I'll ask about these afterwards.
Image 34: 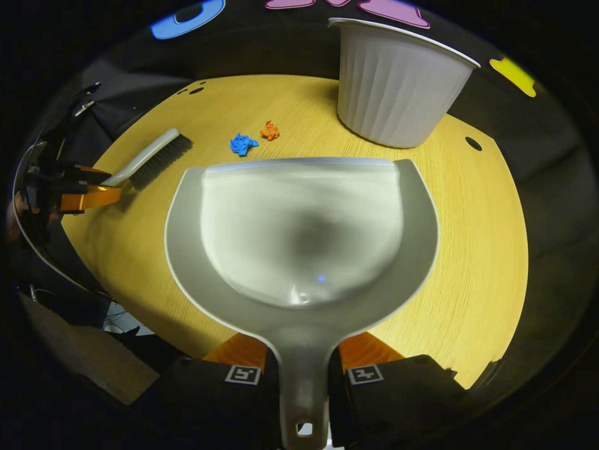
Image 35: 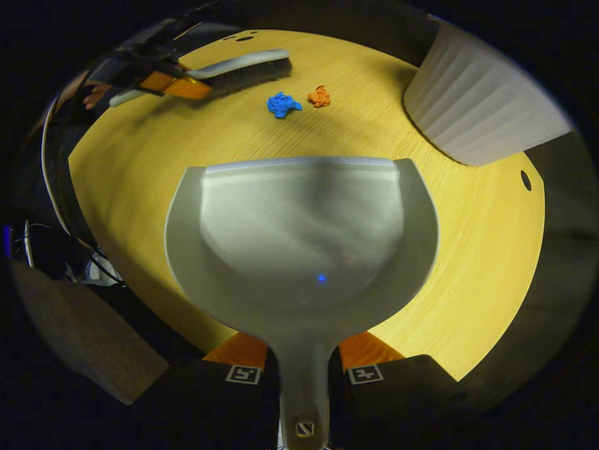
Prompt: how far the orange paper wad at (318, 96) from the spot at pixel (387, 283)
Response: Estimated: 273 mm.

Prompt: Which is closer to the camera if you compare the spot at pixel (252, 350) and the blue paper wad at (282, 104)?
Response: It looks like the spot at pixel (252, 350) is nearer.

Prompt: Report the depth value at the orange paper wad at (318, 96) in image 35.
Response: That's 225 mm.

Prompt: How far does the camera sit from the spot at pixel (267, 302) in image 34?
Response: It's roughly 149 mm from the lens.

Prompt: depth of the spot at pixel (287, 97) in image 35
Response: Looks like 221 mm.

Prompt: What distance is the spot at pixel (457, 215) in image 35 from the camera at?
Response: The depth is 208 mm.

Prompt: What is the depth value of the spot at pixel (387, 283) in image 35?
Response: Roughly 138 mm.

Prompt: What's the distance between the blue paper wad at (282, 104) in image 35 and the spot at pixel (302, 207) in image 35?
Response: They're about 176 mm apart.

